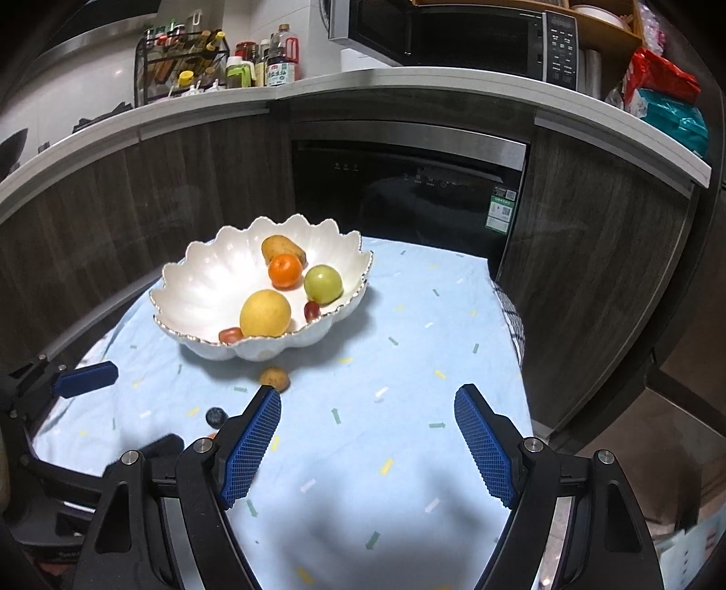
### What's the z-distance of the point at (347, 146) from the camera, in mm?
555 mm

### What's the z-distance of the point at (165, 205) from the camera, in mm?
482 mm

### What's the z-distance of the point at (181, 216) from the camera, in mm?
530 mm

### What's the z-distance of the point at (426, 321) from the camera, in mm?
336 mm

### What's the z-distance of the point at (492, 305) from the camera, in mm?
346 mm

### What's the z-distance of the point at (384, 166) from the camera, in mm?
532 mm

